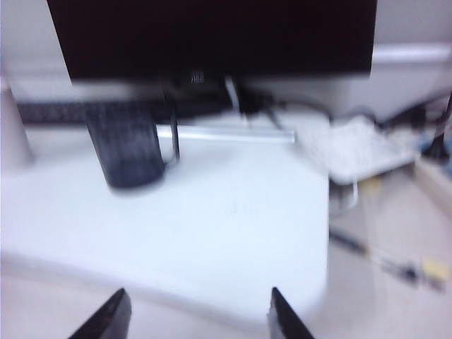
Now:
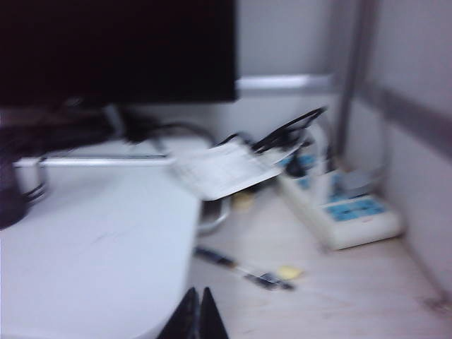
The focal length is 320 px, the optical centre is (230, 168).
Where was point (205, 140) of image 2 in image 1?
[325, 118]
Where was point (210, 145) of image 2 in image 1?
[331, 124]
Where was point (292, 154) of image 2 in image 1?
[433, 137]
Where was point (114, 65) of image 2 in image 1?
[241, 38]
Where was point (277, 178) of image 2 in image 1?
[413, 162]
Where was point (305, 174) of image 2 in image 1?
[451, 160]
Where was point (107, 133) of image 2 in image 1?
[225, 108]
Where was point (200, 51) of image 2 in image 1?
[335, 18]
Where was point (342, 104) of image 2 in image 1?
out of view
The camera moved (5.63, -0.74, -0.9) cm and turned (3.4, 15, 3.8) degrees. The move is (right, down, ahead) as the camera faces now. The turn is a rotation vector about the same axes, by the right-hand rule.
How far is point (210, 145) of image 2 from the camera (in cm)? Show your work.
Same point in image 1: (331, 124)
Lens distortion: small
Without the rotation = (331, 124) rotated by (-3.4, -15, -3.8) degrees = (241, 141)
Shift in x = 241 - 210 = 31 px
Pixels from centre = 241 - 230 = 11 px
Depth = (focal length × move right - pixels from centre × move ahead) / shift = (320 × 5.63 - 11 × (-0.9)) / 31 = (1801.6 - (-9.9)) / 31 = 1811.5 / 31 = 58.4 cm
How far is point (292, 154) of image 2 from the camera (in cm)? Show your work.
Same point in image 1: (433, 137)
Lens distortion: small
Without the rotation = (433, 137) rotated by (-3.4, -15, -3.8) degrees = (328, 149)
Shift in x = 328 - 292 = 36 px
Pixels from centre = 328 - 230 = 98 px
Depth = (focal length × move right - pixels from centre × move ahead) / shift = (320 × 5.63 - 98 × (-0.9)) / 36 = (1801.6 - (-88.2)) / 36 = 1889.8 / 36 = 52.5 cm
